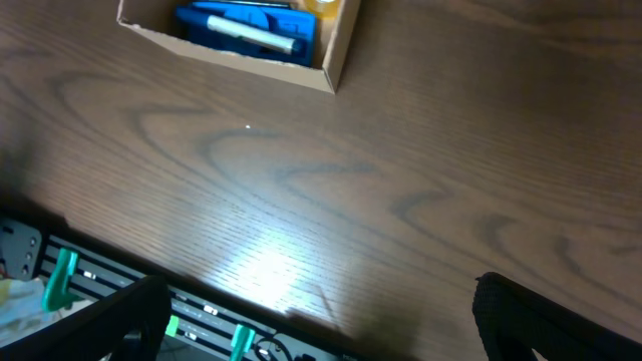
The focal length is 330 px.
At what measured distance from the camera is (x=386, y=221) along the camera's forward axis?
36.3cm

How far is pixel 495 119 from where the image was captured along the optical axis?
342 mm

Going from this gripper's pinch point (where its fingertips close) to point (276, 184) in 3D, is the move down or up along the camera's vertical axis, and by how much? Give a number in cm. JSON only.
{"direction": "up", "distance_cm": 2.9}

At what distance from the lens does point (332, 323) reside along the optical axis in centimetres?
37.8

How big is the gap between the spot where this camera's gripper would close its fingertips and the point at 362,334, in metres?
0.32

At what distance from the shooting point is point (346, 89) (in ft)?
1.17

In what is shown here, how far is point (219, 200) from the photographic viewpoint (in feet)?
1.26

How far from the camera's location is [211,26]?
32.9 centimetres

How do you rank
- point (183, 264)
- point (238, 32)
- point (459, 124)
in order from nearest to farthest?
point (238, 32) → point (459, 124) → point (183, 264)

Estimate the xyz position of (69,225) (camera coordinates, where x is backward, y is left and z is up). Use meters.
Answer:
(-0.410, 0.316, -0.059)

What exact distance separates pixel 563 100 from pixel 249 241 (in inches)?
14.61

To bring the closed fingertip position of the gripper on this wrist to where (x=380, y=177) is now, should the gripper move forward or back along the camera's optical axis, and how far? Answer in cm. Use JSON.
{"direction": "forward", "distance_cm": 26.5}

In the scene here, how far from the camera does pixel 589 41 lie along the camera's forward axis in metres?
0.33

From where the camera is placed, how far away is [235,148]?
37.7 cm

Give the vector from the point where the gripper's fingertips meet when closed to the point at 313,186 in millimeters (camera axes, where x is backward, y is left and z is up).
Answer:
(-275, 5, 27)

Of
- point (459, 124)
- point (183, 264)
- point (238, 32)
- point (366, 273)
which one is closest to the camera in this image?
point (238, 32)

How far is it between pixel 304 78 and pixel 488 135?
7.97 inches

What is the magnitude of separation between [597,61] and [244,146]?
0.38 m

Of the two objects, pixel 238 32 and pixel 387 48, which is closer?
pixel 238 32

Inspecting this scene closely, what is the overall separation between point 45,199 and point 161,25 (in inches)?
10.81

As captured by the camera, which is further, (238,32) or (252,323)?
(252,323)

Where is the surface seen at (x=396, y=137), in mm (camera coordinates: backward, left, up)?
(-355, -86, 45)

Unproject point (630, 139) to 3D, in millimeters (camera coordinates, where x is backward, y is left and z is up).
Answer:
(-327, -317, 40)

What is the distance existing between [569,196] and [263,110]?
341mm

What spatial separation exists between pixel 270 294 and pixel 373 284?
0.12 m

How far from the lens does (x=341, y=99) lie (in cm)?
35.9

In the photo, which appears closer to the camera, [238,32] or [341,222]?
[238,32]
